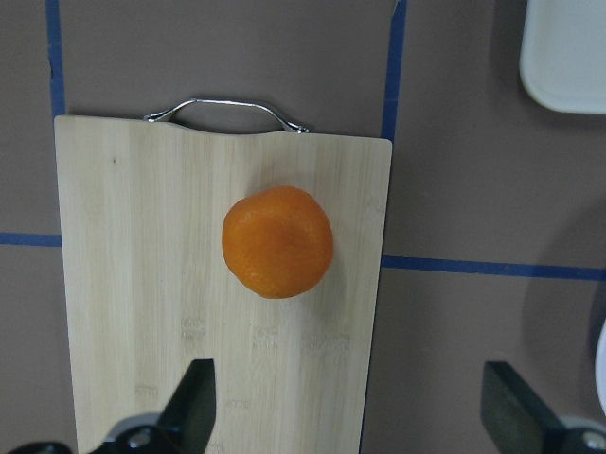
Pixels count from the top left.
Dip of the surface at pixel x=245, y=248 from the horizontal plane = 30°
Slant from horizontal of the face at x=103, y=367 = 3°
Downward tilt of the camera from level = 72°
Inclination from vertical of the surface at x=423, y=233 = 90°
